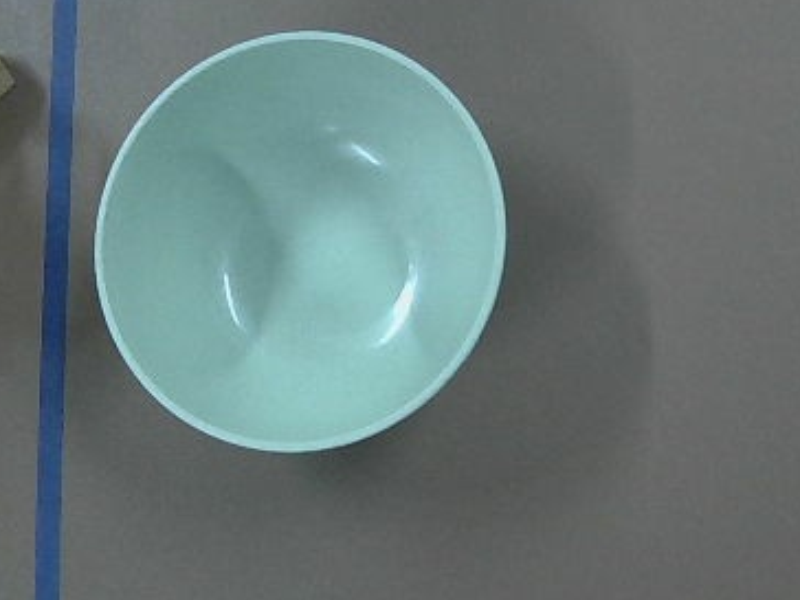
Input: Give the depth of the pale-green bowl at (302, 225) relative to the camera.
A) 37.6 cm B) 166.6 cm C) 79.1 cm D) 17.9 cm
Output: A
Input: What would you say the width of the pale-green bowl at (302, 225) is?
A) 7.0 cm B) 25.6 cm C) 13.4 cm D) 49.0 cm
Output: C
